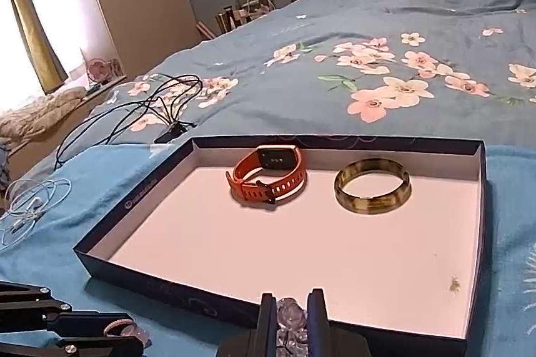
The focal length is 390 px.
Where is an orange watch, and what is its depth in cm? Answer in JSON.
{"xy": [267, 157], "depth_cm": 36.1}
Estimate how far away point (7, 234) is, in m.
0.410
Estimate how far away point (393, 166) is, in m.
0.316
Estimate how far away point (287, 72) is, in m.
0.707
